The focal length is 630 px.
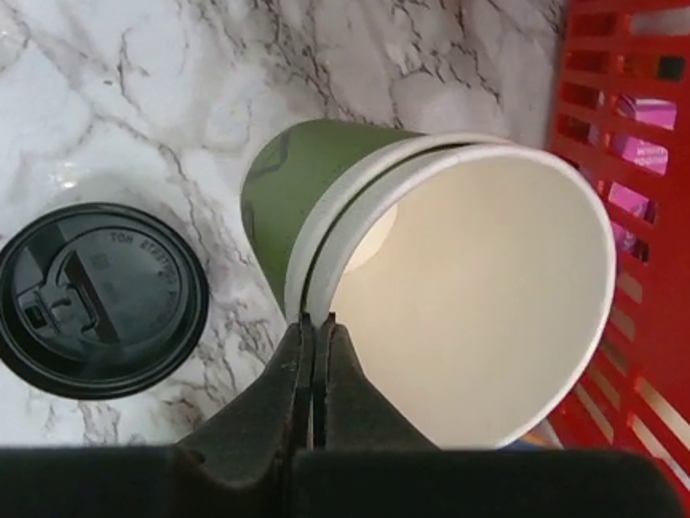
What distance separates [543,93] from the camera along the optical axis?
0.307 m

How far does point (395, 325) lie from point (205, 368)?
0.469 feet

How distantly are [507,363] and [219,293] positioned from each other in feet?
0.534

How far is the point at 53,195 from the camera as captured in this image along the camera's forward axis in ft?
0.927

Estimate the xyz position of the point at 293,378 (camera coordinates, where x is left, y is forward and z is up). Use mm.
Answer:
(9, 105, -20)

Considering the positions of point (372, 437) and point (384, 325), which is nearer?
point (372, 437)

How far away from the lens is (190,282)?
0.288m

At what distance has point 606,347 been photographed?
25.2 centimetres

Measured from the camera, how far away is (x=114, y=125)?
27.7cm

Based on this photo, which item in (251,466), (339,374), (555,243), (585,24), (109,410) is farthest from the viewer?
(109,410)

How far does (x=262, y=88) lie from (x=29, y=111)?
101 mm

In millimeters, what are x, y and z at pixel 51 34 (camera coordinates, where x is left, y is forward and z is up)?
(123, 261, 94)

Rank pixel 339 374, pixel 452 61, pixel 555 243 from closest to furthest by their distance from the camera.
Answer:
pixel 339 374 < pixel 555 243 < pixel 452 61

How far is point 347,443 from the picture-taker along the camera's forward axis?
0.079 meters

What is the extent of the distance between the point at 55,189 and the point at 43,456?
0.907 ft

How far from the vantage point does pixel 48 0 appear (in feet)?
0.843

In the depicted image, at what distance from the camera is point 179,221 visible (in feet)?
0.972

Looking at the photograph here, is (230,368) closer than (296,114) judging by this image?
No

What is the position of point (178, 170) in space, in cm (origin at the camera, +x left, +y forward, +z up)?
(7.7, 28.8, 4.1)

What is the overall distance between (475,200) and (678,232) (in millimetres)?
67

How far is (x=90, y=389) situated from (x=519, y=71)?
252mm

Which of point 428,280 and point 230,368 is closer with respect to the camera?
point 428,280

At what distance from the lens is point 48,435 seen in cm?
32.0
